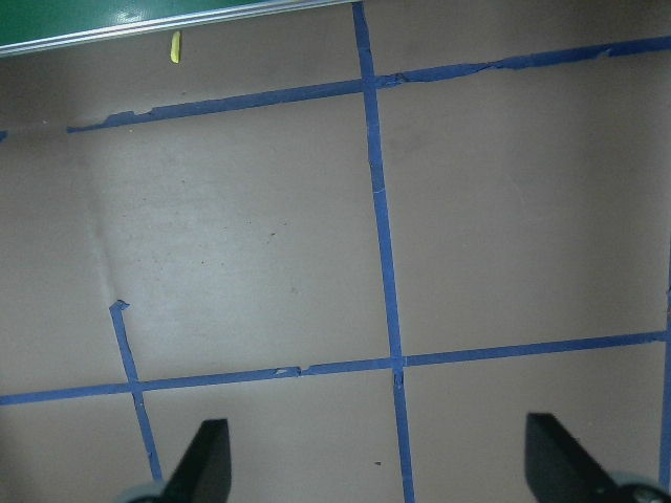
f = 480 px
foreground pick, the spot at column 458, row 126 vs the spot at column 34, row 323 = spot at column 458, row 126
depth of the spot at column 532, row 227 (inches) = 16
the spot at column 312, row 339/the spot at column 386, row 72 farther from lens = spot at column 312, row 339
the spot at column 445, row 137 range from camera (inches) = 15
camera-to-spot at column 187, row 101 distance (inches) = 15
